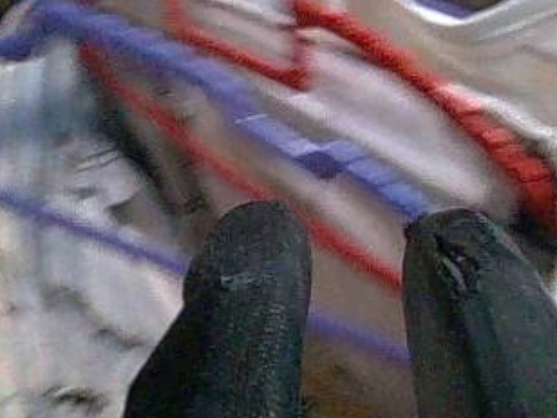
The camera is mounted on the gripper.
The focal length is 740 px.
Input: distance point (198, 395) and point (503, 324)
(in centimetres)
Output: 3
Input: distance point (255, 299) and point (259, 78)
(in centimetres)
Output: 19
Input: distance point (266, 234) and point (208, 342)
(in centimetres)
Output: 2
Input: Compute the depth of point (266, 234) in camera coordinates. (in centimetres)
Output: 9
